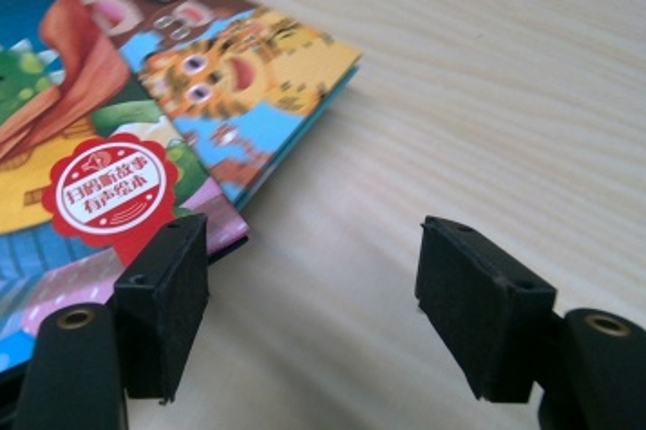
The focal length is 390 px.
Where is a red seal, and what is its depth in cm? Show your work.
Location: (107, 196)
Opposite edges: (89, 242), (137, 139)
Size in the image = √((137 - 89)² + (242 - 139)²) = 114 px
Physical size ≈ 3.2 cm
Depth = focal length · physical size / size in the image = 390 · 3.2 / 114 = 10.9 cm
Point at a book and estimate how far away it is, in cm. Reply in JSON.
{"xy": [47, 168], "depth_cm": 10.4}
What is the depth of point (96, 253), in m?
0.10
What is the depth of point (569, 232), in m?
0.15
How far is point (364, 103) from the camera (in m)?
0.18
